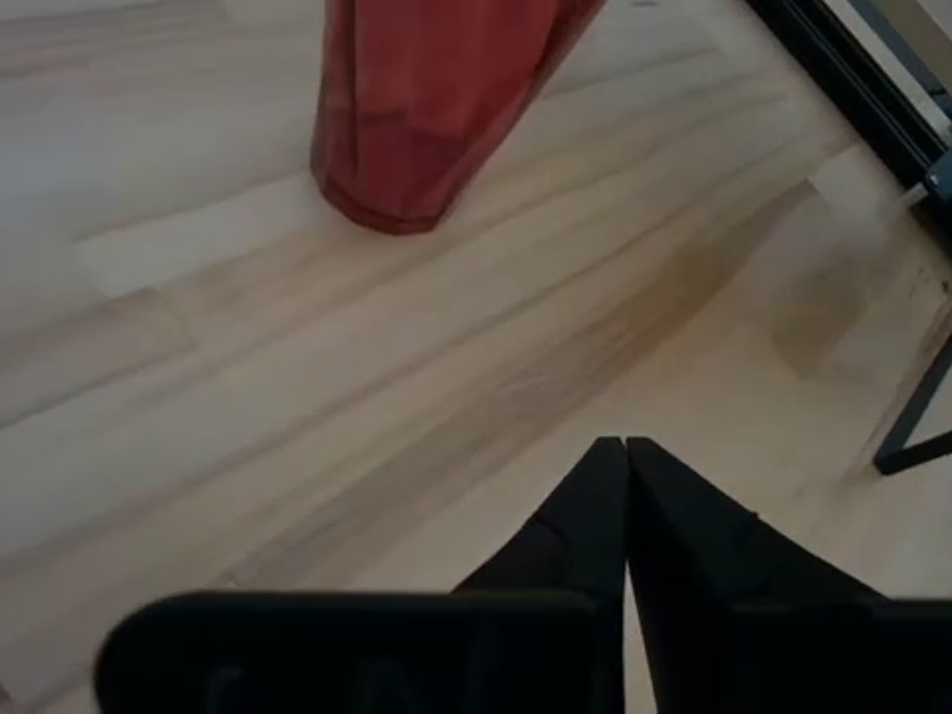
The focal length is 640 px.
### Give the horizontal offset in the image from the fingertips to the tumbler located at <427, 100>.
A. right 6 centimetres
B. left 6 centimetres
B.

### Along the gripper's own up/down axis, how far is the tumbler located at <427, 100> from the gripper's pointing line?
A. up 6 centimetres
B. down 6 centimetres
A.

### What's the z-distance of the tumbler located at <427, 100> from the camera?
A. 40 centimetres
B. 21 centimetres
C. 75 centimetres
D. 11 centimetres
B.

